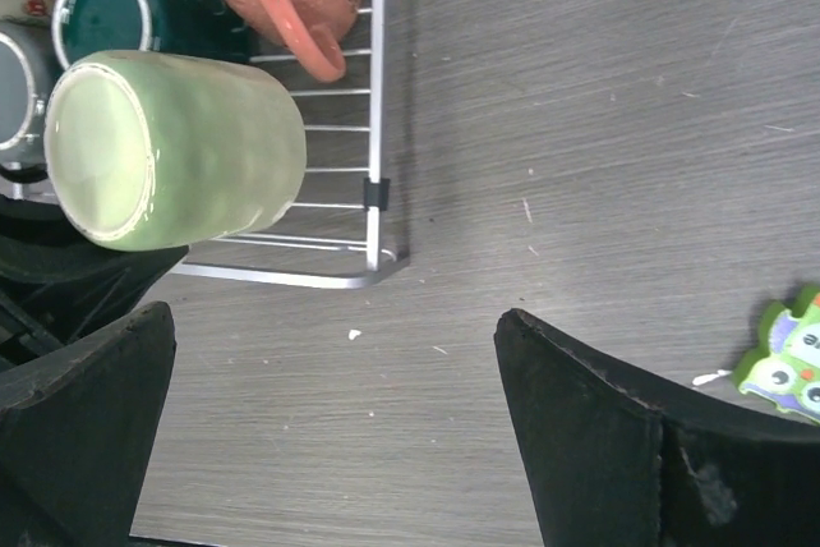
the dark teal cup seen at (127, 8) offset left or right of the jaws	Left by 112 mm.
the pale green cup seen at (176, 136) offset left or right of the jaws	Left by 60 mm.
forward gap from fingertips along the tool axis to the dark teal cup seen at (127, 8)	206 mm.
